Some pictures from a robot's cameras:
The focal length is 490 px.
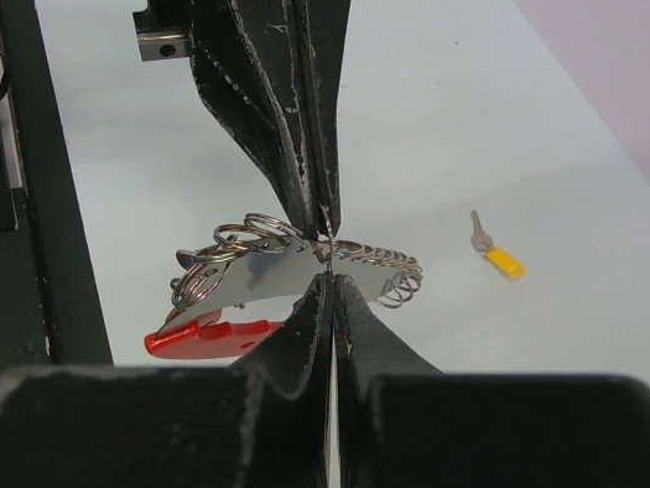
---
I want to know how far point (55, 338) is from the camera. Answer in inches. 15.2 inches
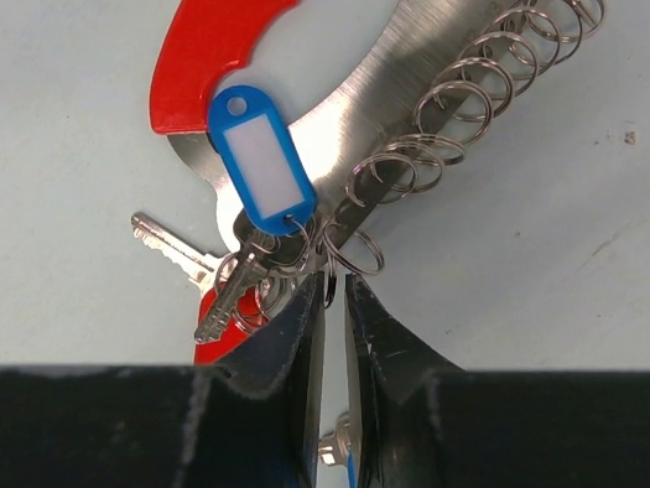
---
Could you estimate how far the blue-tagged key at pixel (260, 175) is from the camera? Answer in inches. 6.0 inches
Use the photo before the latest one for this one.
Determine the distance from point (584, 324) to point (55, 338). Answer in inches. 20.0 inches
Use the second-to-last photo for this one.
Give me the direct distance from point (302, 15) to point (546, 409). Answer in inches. 5.4 inches
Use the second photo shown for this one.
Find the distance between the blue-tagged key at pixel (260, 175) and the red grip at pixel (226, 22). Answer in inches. 1.9 inches
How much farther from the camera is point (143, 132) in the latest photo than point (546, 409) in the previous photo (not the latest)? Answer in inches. 5.0 inches
